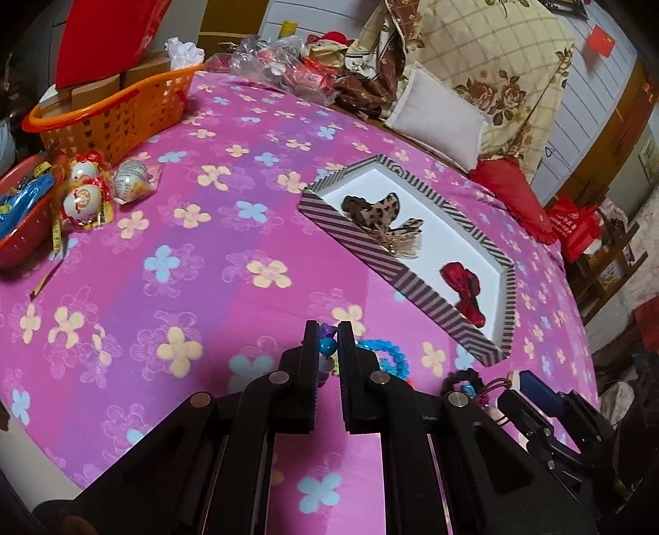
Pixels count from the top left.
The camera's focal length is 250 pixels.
Find the distance between pixel (400, 232) and the striped shallow box @ (358, 243).
~2.8 inches
Which is at less depth: pixel (193, 365) or the leopard bow @ (373, 212)?
Pixel (193, 365) is closer to the camera.
Which of these two is further from the camera: the red bow @ (463, 288), pixel (220, 311)?
My answer is the red bow @ (463, 288).
distance camera pixel (222, 173)
It's about 11.7 inches away.
Which sits in front relative to the camera, pixel (525, 184) or the striped shallow box @ (358, 243)?
The striped shallow box @ (358, 243) is closest.
